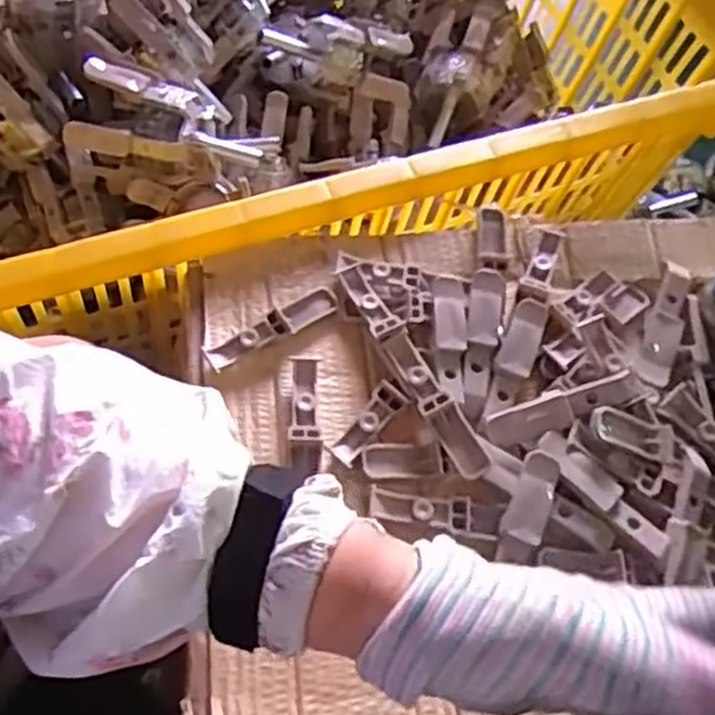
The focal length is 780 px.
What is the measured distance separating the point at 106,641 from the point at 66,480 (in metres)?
0.062

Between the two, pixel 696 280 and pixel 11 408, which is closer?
pixel 11 408

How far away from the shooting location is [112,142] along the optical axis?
611 mm

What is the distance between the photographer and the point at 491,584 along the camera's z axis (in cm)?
29.2

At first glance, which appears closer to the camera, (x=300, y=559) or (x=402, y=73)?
(x=300, y=559)

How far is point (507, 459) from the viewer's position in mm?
490

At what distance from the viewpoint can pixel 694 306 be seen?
0.564 metres

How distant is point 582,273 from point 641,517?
177 mm

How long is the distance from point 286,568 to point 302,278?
27.2 cm

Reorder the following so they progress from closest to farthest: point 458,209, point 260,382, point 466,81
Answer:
point 260,382
point 458,209
point 466,81

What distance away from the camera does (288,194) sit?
543mm

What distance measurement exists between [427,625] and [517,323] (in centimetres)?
28.4

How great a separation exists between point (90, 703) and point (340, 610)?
25.8 cm

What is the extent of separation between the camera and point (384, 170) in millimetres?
564

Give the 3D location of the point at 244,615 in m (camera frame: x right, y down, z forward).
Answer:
(-0.048, 0.106, 0.331)

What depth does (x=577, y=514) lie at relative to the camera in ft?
1.595

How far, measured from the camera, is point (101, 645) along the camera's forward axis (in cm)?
29.8

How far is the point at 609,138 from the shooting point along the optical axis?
630mm

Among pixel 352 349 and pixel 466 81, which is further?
pixel 466 81

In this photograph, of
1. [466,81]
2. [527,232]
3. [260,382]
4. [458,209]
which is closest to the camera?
[260,382]

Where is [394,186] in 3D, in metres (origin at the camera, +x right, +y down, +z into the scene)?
(0.026, -0.125, 0.566)

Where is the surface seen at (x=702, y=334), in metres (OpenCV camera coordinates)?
(0.228, -0.018, 0.554)

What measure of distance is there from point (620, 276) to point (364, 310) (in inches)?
7.56
